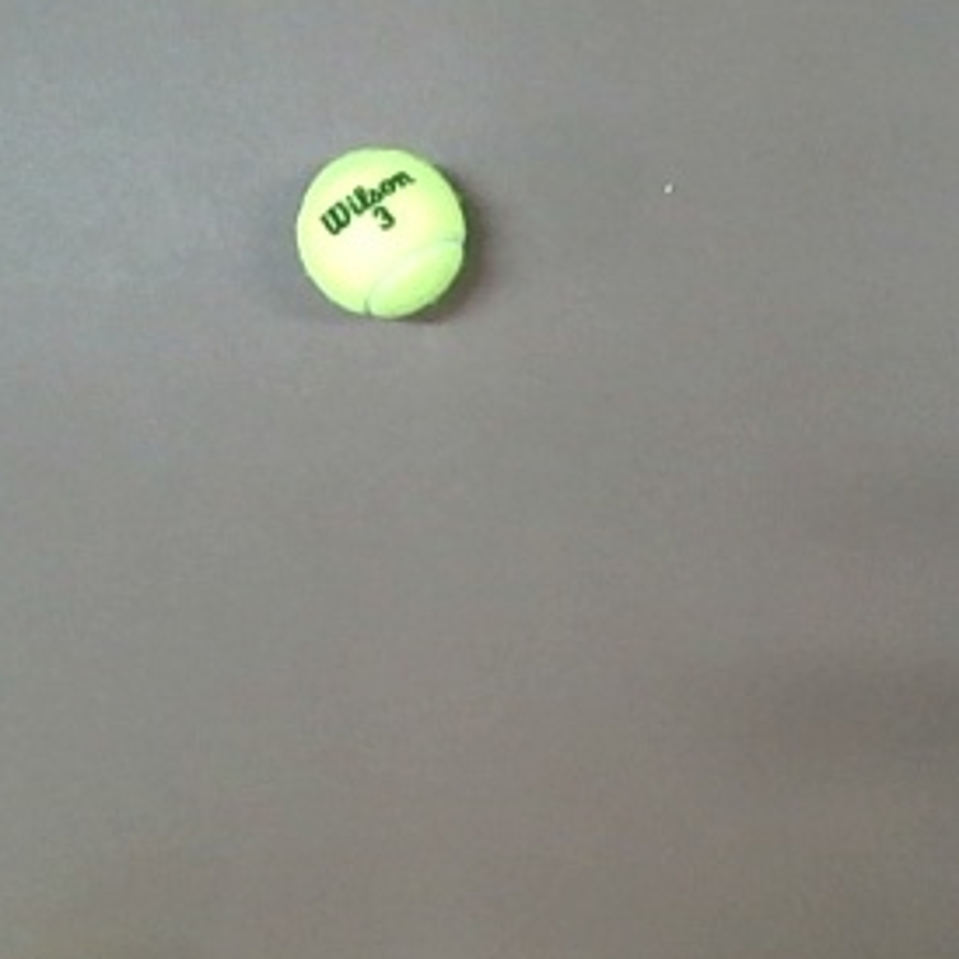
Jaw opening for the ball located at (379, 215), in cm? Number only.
6.6
